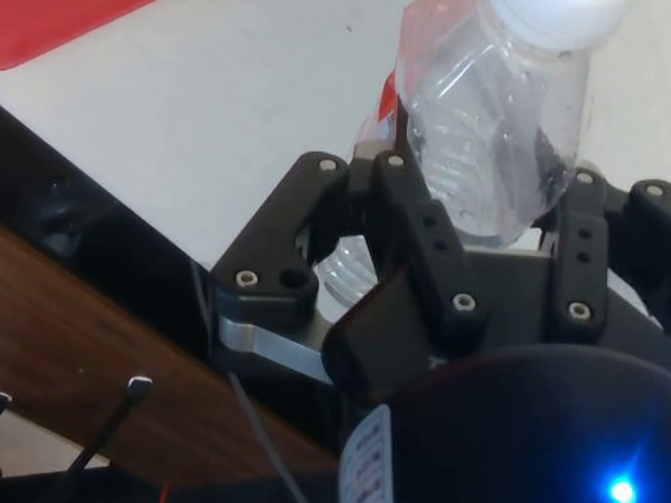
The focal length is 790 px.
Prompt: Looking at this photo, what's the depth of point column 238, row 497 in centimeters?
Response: 143.6 centimeters

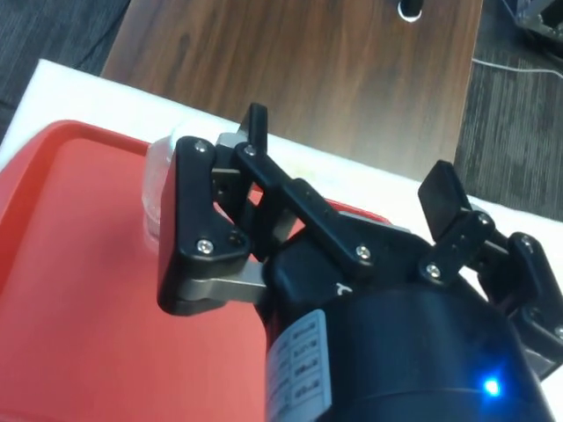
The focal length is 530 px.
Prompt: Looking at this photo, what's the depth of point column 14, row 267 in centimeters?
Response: 46.4 centimeters

